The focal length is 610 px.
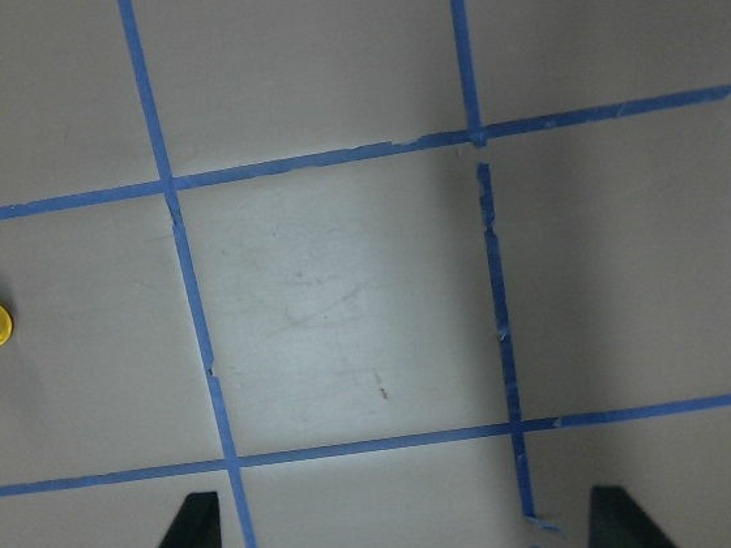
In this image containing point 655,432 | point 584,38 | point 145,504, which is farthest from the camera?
point 145,504

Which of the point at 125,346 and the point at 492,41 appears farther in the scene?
the point at 125,346

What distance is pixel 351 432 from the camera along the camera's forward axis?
51.6cm

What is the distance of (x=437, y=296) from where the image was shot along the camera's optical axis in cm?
48.4

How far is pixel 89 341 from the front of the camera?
508mm

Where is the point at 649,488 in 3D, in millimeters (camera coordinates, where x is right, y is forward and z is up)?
(238, 511, -180)

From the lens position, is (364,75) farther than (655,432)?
No

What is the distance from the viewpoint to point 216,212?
1.564 feet

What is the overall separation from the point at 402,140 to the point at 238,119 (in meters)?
0.124

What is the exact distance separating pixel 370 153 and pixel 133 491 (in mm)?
363

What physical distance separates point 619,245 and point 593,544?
0.373 meters

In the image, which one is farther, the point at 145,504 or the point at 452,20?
the point at 145,504

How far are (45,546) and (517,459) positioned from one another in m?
0.438

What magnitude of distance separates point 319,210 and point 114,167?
0.162m

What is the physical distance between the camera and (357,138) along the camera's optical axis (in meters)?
0.458

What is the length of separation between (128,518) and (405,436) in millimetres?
264

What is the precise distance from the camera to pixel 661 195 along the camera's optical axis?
0.456 m

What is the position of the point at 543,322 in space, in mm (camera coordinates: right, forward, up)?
(141, 485, -39)

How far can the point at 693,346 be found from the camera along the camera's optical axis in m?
0.482

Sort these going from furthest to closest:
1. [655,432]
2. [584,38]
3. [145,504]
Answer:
[145,504]
[655,432]
[584,38]

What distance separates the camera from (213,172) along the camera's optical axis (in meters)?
0.469

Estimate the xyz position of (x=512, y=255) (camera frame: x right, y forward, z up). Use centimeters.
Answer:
(11.3, 47.3, 1.5)

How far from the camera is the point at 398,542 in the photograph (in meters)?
0.538
